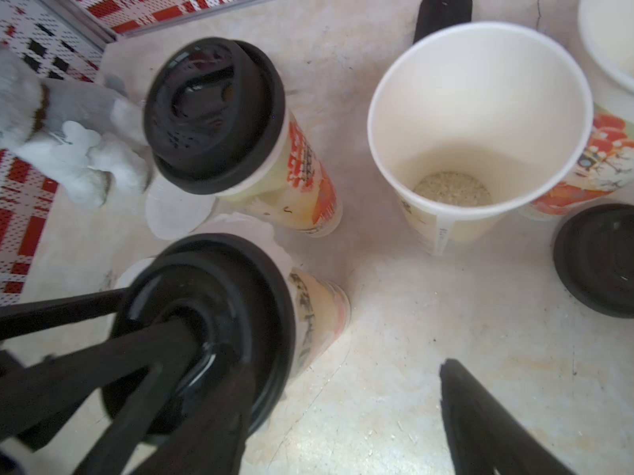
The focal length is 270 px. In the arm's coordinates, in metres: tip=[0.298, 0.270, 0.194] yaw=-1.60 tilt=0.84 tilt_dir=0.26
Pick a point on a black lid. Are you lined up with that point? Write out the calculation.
Black lid: at (624, 264)
Going straight down, the gripper lands at: (401, 352)
Offset right in the picture ≈ 0.183 m
Offset up in the picture ≈ 0.067 m
Picture right, in the arm's axes = (cos(yaw), sin(yaw)) = (cos(-1.60), sin(-1.60)) = (-0.029, -1.000)
Picture up, in the arm's axes = (-sin(yaw), cos(yaw)) = (1.000, -0.029)
Move = offset right × picture right + offset up × picture up = 0.183 × (-0.029, -1.000) + 0.067 × (1.000, -0.029) = (0.062, -0.185) m
Goal = tip + move = (0.298, 0.270) + (0.062, -0.185) = (0.360, 0.085) m
Length of the move = √(0.062² + (-0.185)²) = 0.195 m
Lined up (within 0.02 m)? 0.195 ≥ 0.02, so no
